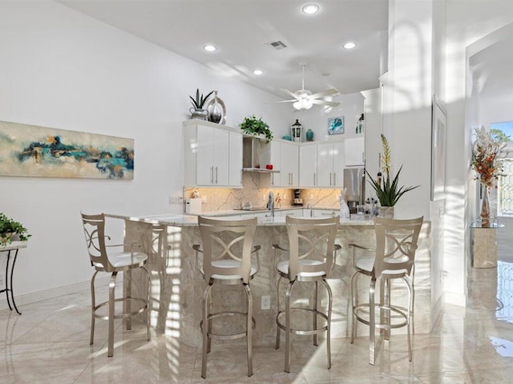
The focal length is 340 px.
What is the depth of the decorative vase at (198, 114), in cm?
569.1
